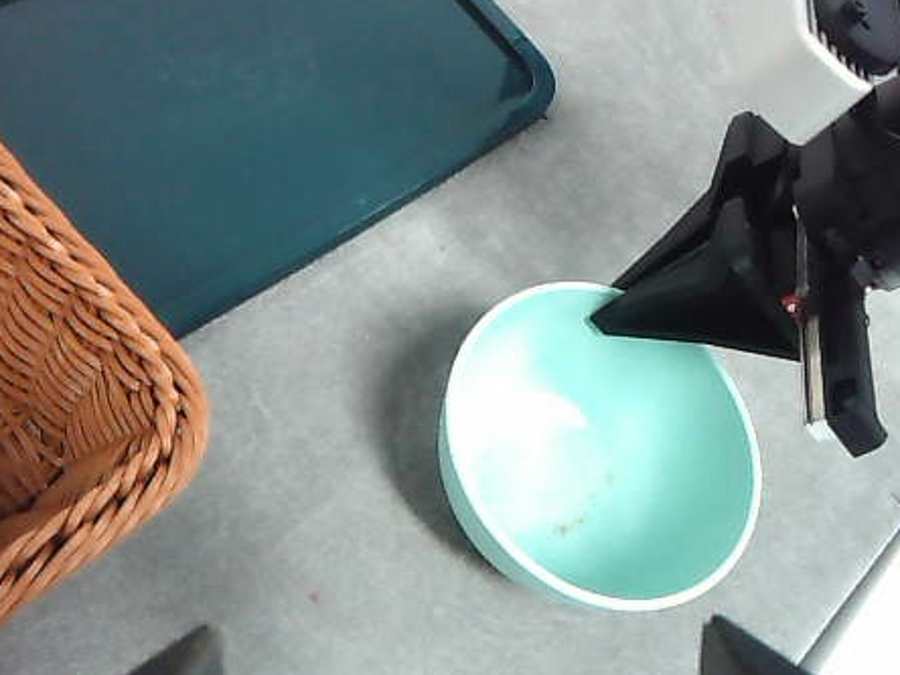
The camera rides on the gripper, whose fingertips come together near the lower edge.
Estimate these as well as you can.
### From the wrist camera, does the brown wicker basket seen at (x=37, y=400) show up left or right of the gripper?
left

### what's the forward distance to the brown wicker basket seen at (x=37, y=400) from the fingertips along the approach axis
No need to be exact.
0.17m

